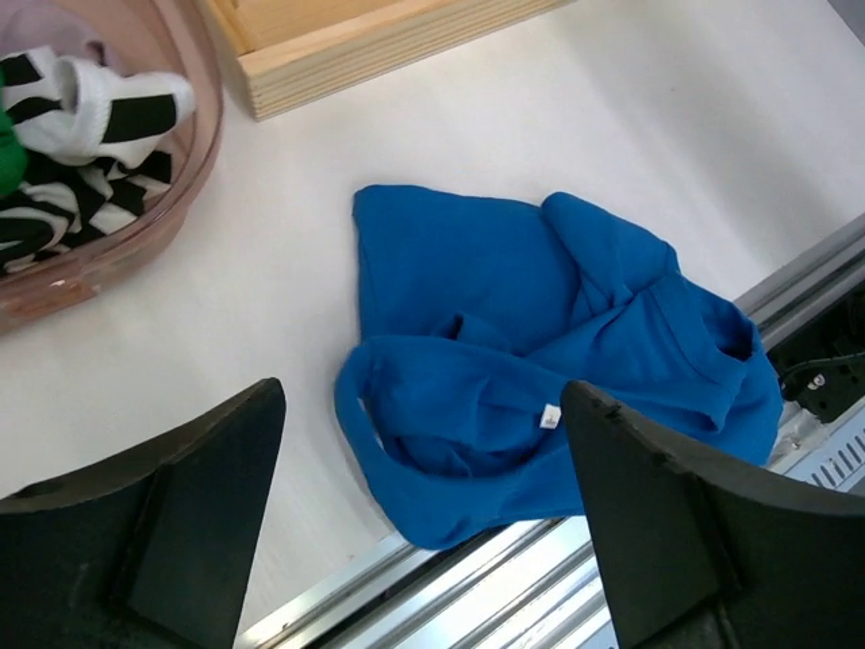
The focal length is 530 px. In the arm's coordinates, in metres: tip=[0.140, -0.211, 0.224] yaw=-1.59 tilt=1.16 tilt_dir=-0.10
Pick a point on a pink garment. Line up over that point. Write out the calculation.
Pink garment: at (31, 23)
Where the gripper would land: (374, 444)
Gap right in the picture ≈ -0.233 m
Gap up in the picture ≈ 0.257 m
Picture right, in the arm's axes = (cos(yaw), sin(yaw)) = (cos(-1.59), sin(-1.59)) = (-0.019, -1.000)
Picture up, in the arm's axes = (-sin(yaw), cos(yaw)) = (1.000, -0.019)
Move = gap right × picture right + gap up × picture up = -0.233 × (-0.019, -1.000) + 0.257 × (1.000, -0.019) = (0.261, 0.228) m
New position = tip + move = (0.140, -0.211) + (0.261, 0.228) = (0.401, 0.017) m
Distance to move = √(0.261² + 0.228²) = 0.347 m
Lined up already (within 0.02 m)? 0.347 ≥ 0.02, so no
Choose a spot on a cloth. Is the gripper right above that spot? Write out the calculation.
Cloth: at (496, 300)
Where the gripper would land: (374, 444)
Gap right in the picture ≈ 0.086 m
Gap up in the picture ≈ 0.106 m
Picture right, in the arm's axes = (cos(yaw), sin(yaw)) = (cos(-1.59), sin(-1.59)) = (-0.019, -1.000)
Picture up, in the arm's axes = (-sin(yaw), cos(yaw)) = (1.000, -0.019)
Move = gap right × picture right + gap up × picture up = 0.086 × (-0.019, -1.000) + 0.106 × (1.000, -0.019) = (0.104, -0.088) m
New position = tip + move = (0.140, -0.211) + (0.104, -0.088) = (0.244, -0.299) m
Distance to move = √(0.104² + (-0.088)²) = 0.136 m
Lined up (within 0.02 m)? 0.136 ≥ 0.02, so no
